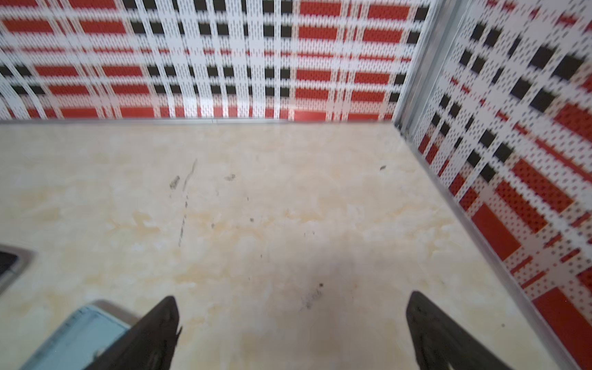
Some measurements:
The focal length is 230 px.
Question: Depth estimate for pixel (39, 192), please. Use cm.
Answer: The distance from the camera to pixel (39, 192) is 29.5 cm.

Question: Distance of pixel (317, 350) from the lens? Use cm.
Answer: The distance from the camera to pixel (317, 350) is 19.8 cm.

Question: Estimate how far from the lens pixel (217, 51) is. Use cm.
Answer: The depth at pixel (217, 51) is 40.9 cm.

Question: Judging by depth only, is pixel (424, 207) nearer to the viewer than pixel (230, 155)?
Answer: Yes.

